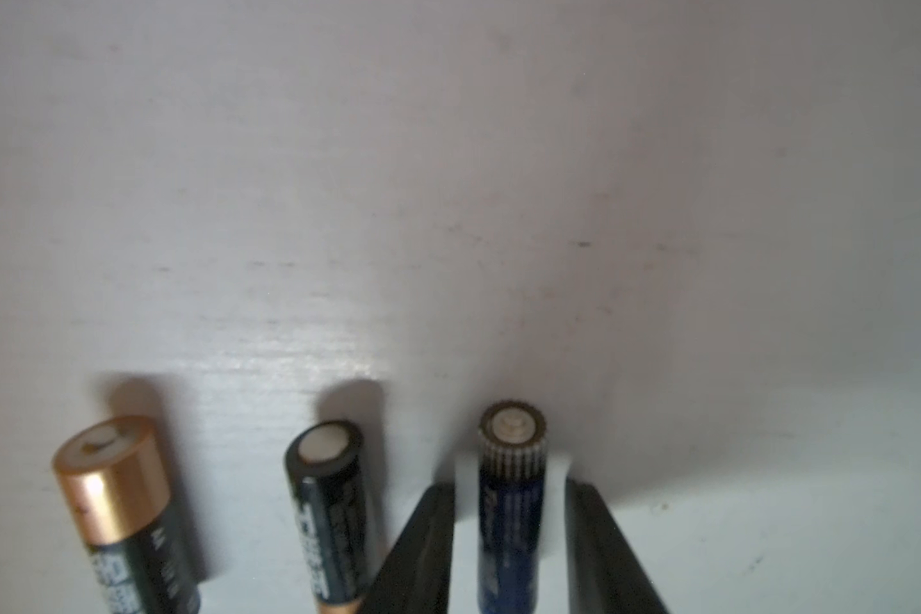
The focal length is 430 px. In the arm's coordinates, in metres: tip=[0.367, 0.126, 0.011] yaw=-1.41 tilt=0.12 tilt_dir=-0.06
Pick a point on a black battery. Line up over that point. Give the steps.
Black battery: pixel (332, 512)
Going straight down, the gripper lands at: (505, 508)
Error right in the picture: about -0.032 m
Error up in the picture: about 0.014 m
Picture right, in the arm's axes = (cos(yaw), sin(yaw)) = (cos(-1.41), sin(-1.41)) = (0.160, -0.987)
Picture up, in the arm's axes = (-sin(yaw), cos(yaw)) = (0.987, 0.160)
Move = error right * picture right + error up * picture up = -0.032 * (0.160, -0.987) + 0.014 * (0.987, 0.160) = (0.009, 0.034) m
Goal = tip + move = (0.367, 0.126) + (0.009, 0.034) = (0.376, 0.160) m
Length of the move = sqrt(0.009^2 + 0.034^2) = 0.035 m
Lined up before moving (within 0.02 m)? 0.035 >= 0.02, so no
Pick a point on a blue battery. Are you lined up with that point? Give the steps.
Blue battery: pixel (507, 545)
Going straight down, the gripper lands at: (505, 508)
Error right in the picture: about 0.000 m
Error up in the picture: about 0.006 m, after correcting for the viewing angle (in raw pixels, the point is below the landing spot)
Picture right, in the arm's axes = (cos(yaw), sin(yaw)) = (cos(-1.41), sin(-1.41)) = (0.160, -0.987)
Picture up, in the arm's axes = (-sin(yaw), cos(yaw)) = (0.987, 0.160)
Move = error right * picture right + error up * picture up = 0.000 * (0.160, -0.987) + 0.006 * (0.987, 0.160) = (0.006, 0.001) m
Goal = tip + move = (0.367, 0.126) + (0.006, 0.001) = (0.373, 0.127) m
Length of the move = sqrt(0.006^2 + 0.001^2) = 0.006 m
Lined up (within 0.02 m)? 0.006 < 0.02, so yes
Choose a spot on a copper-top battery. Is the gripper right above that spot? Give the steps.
Copper-top battery: pixel (123, 519)
Going straight down, the gripper lands at: (505, 508)
Error right in the picture: about -0.070 m
Error up in the picture: about 0.012 m, after correcting for the viewing angle (in raw pixels, the point is below the landing spot)
Picture right, in the arm's axes = (cos(yaw), sin(yaw)) = (cos(-1.41), sin(-1.41)) = (0.160, -0.987)
Picture up, in the arm's axes = (-sin(yaw), cos(yaw)) = (0.987, 0.160)
Move = error right * picture right + error up * picture up = -0.070 * (0.160, -0.987) + 0.012 * (0.987, 0.160) = (0.001, 0.071) m
Goal = tip + move = (0.367, 0.126) + (0.001, 0.071) = (0.368, 0.197) m
Length of the move = sqrt(0.001^2 + 0.071^2) = 0.071 m
Lined up (within 0.02 m)? 0.071 >= 0.02, so no
